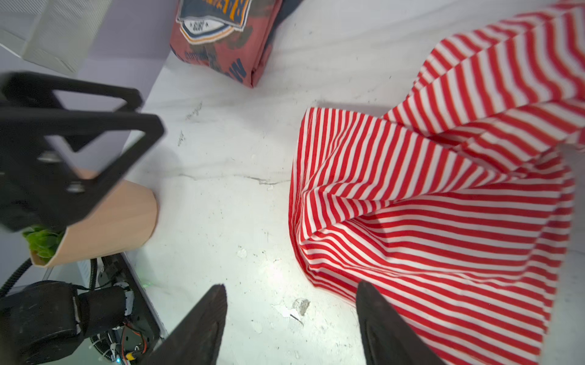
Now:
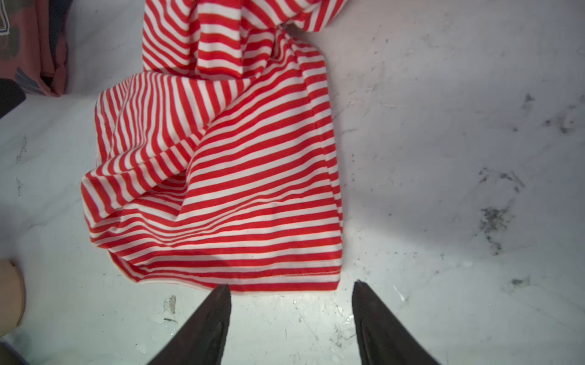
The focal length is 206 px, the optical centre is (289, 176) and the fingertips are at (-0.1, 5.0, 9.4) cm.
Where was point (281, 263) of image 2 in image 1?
[460, 339]
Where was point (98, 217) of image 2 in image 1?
[319, 226]
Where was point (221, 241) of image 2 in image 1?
[394, 286]
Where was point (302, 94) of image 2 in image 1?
[554, 205]
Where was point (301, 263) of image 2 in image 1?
[484, 350]
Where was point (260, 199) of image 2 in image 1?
[459, 273]
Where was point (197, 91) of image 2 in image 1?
[457, 166]
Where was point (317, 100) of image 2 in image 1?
[566, 217]
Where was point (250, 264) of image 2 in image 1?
[421, 321]
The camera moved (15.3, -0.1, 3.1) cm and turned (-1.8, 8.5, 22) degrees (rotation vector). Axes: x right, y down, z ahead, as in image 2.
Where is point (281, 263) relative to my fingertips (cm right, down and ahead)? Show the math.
Match in image 1: (460, 339)
Lens distortion: small
Corrected for the turn = (460, 339) rotated by (1.8, -8.5, -22) degrees = (451, 251)
Disparity in x = 451 - 281 = 170 px
Pixels from centre = 451 - 289 = 162 px
Depth = (focal length * move right - pixels from centre * move ahead) / disparity = (206 * 15.3 - 162 * 3.1) / 170 = (3151.8 - 502.2) / 170 = 2649.6 / 170 = 15.6 cm
Right of the camera: about -0.6 cm
Down from the camera: about 6.2 cm
From the fingertips = (right, down, depth) - fingertips = (-0.6, 6.2, 15.6) - (-0.1, 5.0, 9.4) = (-0.5, 1.2, 6.2) cm
If I closed now, would that point be between the fingertips? no
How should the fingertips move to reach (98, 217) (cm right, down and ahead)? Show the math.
Match in image 1: (319, 226)
Lens distortion: small
Corrected for the turn = (319, 226) rotated by (1.8, -8.5, -22) degrees = (304, 210)
Disparity in x = 304 - 98 = 206 px
Pixels from centre = 304 - 289 = 15 px
Depth = (focal length * move right - pixels from centre * move ahead) / disparity = (206 * 15.3 - 15 * 3.1) / 206 = (3151.8 - 46.5) / 206 = 3105.3 / 206 = 15.1 cm
Right of the camera: about -14.0 cm
Down from the camera: about 2.8 cm
From the fingertips = (right, down, depth) - fingertips = (-14.0, 2.8, 15.1) - (-0.1, 5.0, 9.4) = (-13.9, -2.2, 5.7) cm
If I closed now, would that point be between the fingertips? no
